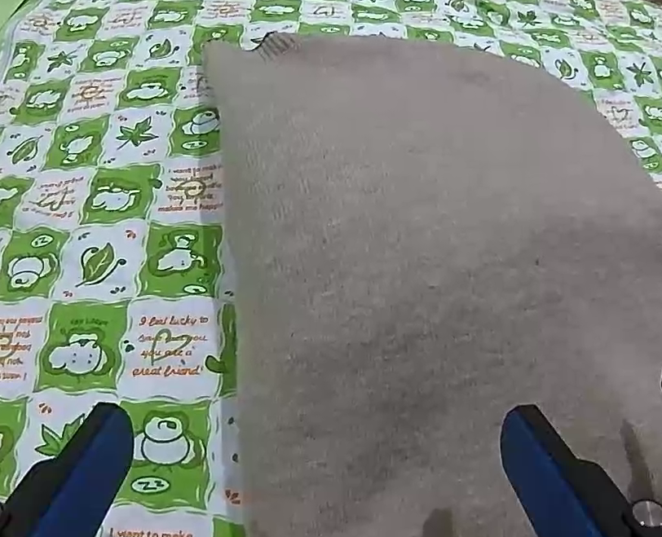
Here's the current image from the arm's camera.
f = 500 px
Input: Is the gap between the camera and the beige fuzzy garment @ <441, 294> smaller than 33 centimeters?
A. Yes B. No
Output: A
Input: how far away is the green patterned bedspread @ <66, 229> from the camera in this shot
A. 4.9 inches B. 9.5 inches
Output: B
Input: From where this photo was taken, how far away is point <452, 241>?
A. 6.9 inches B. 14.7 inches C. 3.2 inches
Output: A
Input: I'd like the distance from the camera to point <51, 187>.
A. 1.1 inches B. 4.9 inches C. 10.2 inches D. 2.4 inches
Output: C
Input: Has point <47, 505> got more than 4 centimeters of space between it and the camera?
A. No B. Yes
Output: B
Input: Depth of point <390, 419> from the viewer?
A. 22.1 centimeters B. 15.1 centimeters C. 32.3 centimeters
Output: B
